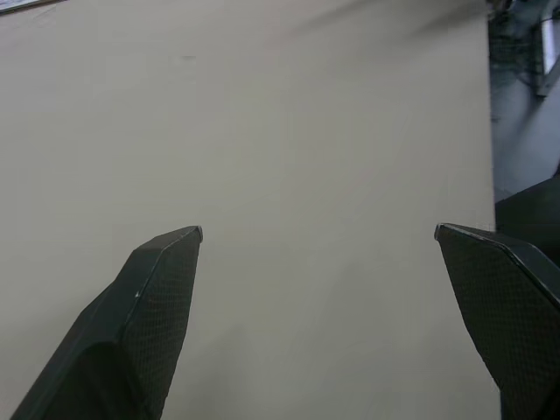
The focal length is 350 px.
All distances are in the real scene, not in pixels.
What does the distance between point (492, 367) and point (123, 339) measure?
0.251 feet

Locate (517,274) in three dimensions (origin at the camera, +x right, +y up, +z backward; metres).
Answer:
(0.047, -0.012, -0.067)

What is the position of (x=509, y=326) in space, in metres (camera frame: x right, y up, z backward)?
(0.047, -0.023, -0.069)

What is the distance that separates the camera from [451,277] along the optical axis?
0.308 ft

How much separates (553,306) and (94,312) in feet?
0.261

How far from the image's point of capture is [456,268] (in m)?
0.091

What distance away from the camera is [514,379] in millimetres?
69

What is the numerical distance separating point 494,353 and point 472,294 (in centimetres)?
1.4

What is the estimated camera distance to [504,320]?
7.1 centimetres

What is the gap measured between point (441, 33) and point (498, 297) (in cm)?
28.9

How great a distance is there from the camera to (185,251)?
0.284 ft

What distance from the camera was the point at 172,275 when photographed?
7.6 centimetres

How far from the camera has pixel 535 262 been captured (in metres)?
0.067

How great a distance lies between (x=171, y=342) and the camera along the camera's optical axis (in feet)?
0.244

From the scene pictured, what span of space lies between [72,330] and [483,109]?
25.2 centimetres

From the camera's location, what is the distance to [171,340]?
0.242 ft

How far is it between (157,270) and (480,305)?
72mm

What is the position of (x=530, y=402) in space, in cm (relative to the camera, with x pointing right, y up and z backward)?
(4.7, -3.6, -6.4)
